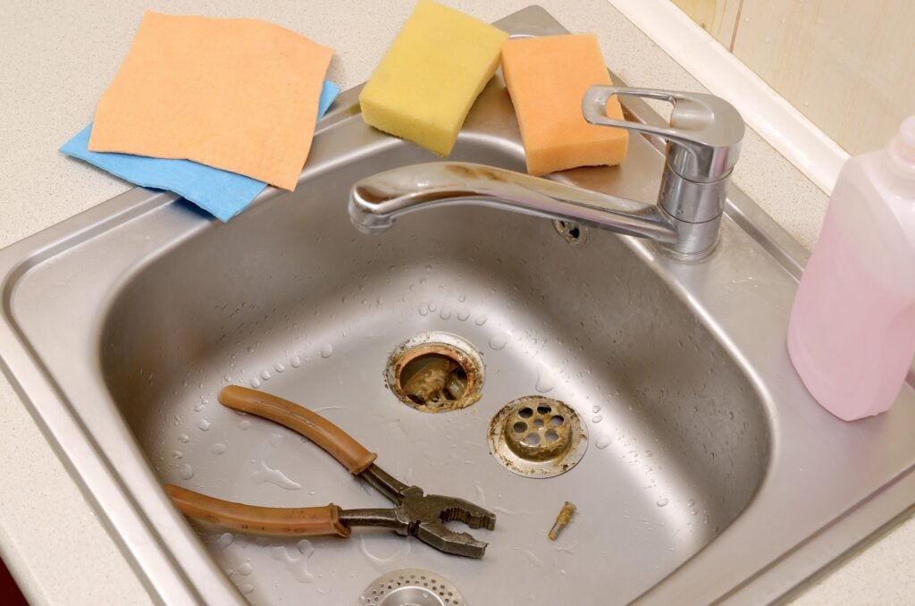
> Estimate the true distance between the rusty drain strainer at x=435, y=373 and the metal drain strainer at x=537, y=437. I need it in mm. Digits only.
94
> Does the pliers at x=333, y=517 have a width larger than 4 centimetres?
yes
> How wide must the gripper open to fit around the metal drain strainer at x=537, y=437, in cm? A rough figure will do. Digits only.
6
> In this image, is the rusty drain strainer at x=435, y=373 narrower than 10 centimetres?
yes
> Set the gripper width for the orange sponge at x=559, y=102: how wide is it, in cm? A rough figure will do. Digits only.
6
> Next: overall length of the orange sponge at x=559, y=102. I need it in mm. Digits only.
87
